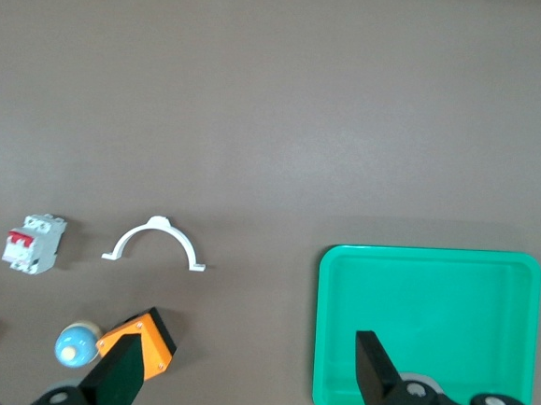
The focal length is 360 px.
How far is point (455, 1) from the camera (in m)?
0.537
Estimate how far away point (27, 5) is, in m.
0.530
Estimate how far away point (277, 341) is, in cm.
56.4
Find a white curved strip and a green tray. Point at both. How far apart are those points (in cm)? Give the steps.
White curved strip: pixel (157, 223), depth ≈ 53.7 cm
Green tray: pixel (452, 313), depth ≈ 56.3 cm
Offset in the image plane ≈ 47.5 cm
Depth offset = 56.3 - 53.7 = 2.6 cm
Straight-line distance = √(offset in the image plane² + depth offset²) = √(47.5² + 2.6²) = 47.6 cm
